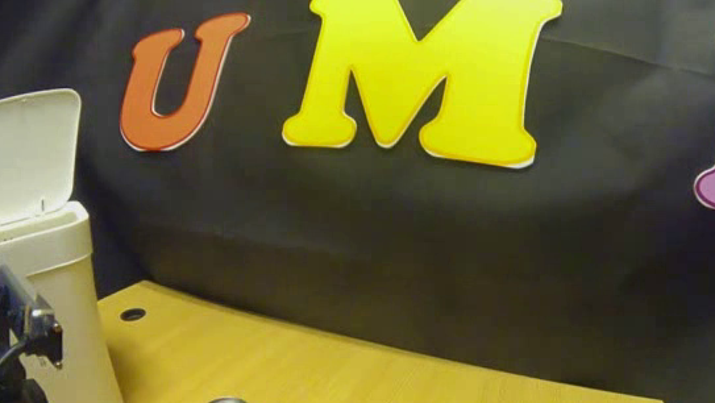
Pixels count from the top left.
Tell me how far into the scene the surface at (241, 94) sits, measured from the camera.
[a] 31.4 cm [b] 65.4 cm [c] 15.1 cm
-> b
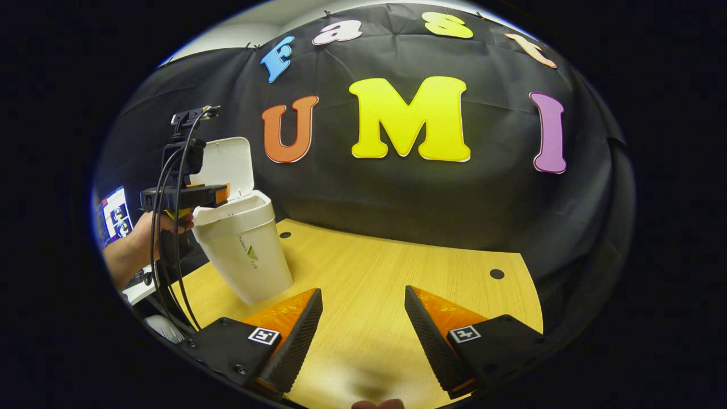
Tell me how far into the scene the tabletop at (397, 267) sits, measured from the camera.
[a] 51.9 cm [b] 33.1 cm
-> a
